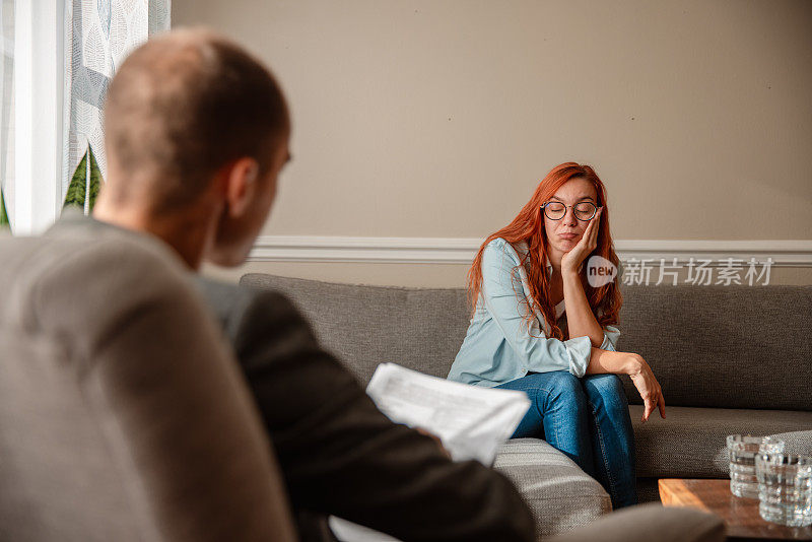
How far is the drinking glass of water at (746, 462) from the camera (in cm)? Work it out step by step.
Edge pixels: (755, 436), (755, 499)
Real size ≈ 12.0 cm
Apparent size = 499 - 436 = 63 px
Focal length ≈ 710 px
Distance from the camera = focal length × real size / apparent size = 710 × 12.0 / 63 = 135.2 cm
